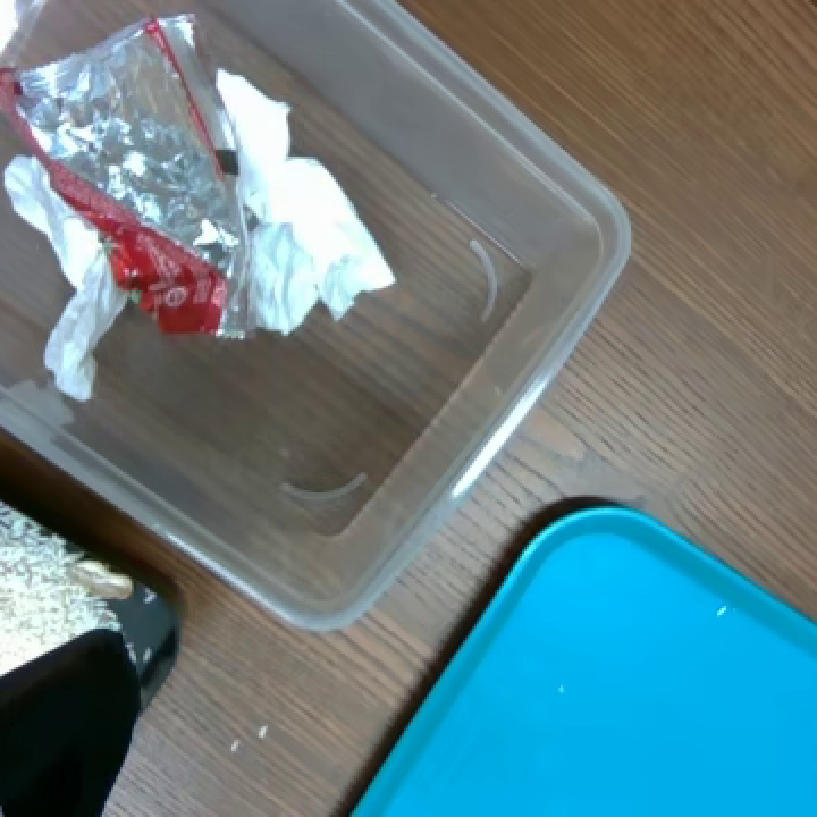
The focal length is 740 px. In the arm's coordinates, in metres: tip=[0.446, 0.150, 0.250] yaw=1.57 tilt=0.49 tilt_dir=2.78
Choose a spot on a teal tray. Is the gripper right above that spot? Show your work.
Teal tray: at (629, 700)
Going straight down, the gripper lands at: (386, 481)
Offset right in the image ~ 0.121 m
Offset up in the image ~ -0.109 m
Image right, in the arm's axes = (cos(yaw), sin(yaw)) = (cos(1.57), sin(1.57)) = (0.001, 1.000)
Image up, in the arm's axes = (-sin(yaw), cos(yaw)) = (-1.000, 0.001)
Move = offset right * image right + offset up * image up = 0.121 * (0.001, 1.000) + (-0.109) * (-1.000, 0.001) = (0.109, 0.121) m
Goal = tip + move = (0.446, 0.150) + (0.109, 0.121) = (0.555, 0.271) m
Length of the move = sqrt(0.109**2 + 0.121**2) = 0.163 m
Lined up (within 0.02 m)? 0.163 >= 0.02, so no
